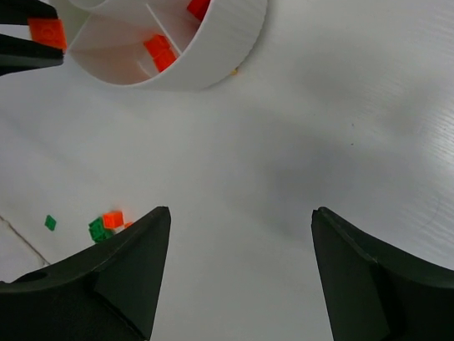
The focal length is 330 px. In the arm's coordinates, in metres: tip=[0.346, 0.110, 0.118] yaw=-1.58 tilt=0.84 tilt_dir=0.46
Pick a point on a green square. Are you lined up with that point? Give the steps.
Green square: at (50, 223)
Spot straight below the gripper: (315, 174)
Gap right in the image ≈ -0.351 m
Gap up in the image ≈ -0.090 m
Image right, in the arm's axes = (cos(yaw), sin(yaw)) = (cos(-1.58), sin(-1.58)) = (-0.009, -1.000)
Image up, in the arm's axes = (-sin(yaw), cos(yaw)) = (1.000, -0.009)
Move = gap right × image right + gap up × image up = -0.351 × (-0.009, -1.000) + (-0.090) × (1.000, -0.009) = (-0.087, 0.352) m
Goal = tip + move = (0.346, 0.110) + (-0.087, 0.352) = (0.259, 0.462) m
Length of the move = √((-0.087)² + 0.352²) = 0.363 m
Lined up (within 0.02 m)? 0.363 ≥ 0.02, so no
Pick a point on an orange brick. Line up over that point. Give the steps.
Orange brick: at (46, 31)
Spot straight below the gripper: (315, 174)
Gap right in the image ≈ -0.112 m
Gap up in the image ≈ 0.090 m
Image right, in the arm's axes = (cos(yaw), sin(yaw)) = (cos(-1.58), sin(-1.58)) = (-0.009, -1.000)
Image up, in the arm's axes = (-sin(yaw), cos(yaw)) = (1.000, -0.009)
Move = gap right × image right + gap up × image up = -0.112 × (-0.009, -1.000) + 0.090 × (1.000, -0.009) = (0.091, 0.111) m
Goal = tip + move = (0.346, 0.110) + (0.091, 0.111) = (0.437, 0.221) m
Length of the move = √(0.091² + 0.111²) = 0.144 m
Already lined up (within 0.02 m)? 0.144 ≥ 0.02, so no
